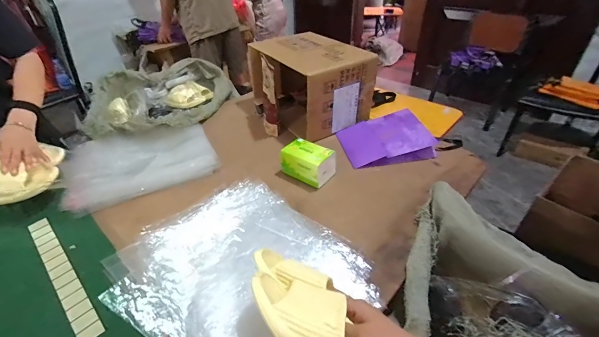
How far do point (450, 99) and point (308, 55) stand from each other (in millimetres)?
1912

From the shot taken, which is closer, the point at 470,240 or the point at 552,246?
the point at 470,240

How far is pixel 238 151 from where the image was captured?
3.553ft

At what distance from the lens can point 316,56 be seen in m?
0.898

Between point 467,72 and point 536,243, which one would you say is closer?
point 536,243

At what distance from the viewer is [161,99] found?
117.4 centimetres

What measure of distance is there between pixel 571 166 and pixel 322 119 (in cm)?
90.0

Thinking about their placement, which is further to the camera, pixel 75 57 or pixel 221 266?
pixel 75 57

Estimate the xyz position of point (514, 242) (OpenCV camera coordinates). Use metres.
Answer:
(0.412, 0.143, 0.573)

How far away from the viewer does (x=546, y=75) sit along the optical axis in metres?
1.494

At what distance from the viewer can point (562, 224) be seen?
83.4 cm

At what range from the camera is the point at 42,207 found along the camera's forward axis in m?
0.735

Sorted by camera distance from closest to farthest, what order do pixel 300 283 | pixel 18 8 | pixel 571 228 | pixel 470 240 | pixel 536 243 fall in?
1. pixel 300 283
2. pixel 470 240
3. pixel 571 228
4. pixel 536 243
5. pixel 18 8

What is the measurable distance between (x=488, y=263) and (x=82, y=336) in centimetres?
74.8

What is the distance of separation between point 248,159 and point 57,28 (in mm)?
1507

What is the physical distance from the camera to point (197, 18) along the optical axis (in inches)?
68.56

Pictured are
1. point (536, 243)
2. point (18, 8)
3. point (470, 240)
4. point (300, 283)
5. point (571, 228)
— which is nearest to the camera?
point (300, 283)

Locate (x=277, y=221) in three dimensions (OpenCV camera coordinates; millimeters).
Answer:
(-50, 123, 693)

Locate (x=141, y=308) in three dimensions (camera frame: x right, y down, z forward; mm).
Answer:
(-265, 235, 501)

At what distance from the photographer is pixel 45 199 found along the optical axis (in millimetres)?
746

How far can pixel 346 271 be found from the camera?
0.599m

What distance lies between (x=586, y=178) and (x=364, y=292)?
1041 millimetres

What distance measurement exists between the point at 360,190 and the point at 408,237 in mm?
300
